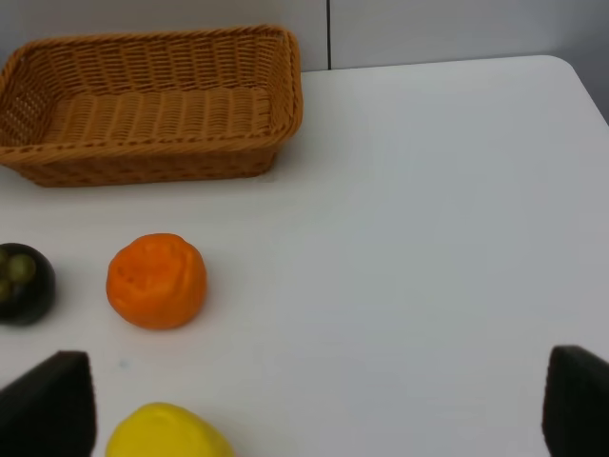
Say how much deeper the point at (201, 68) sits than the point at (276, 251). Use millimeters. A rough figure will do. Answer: 131mm
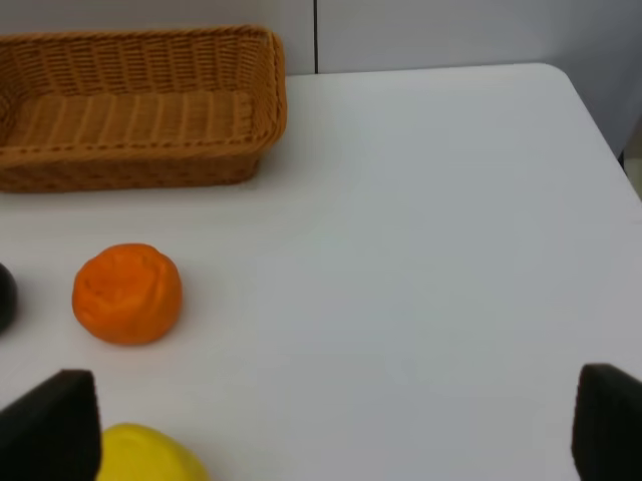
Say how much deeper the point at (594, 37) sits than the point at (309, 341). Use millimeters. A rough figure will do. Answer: 216mm
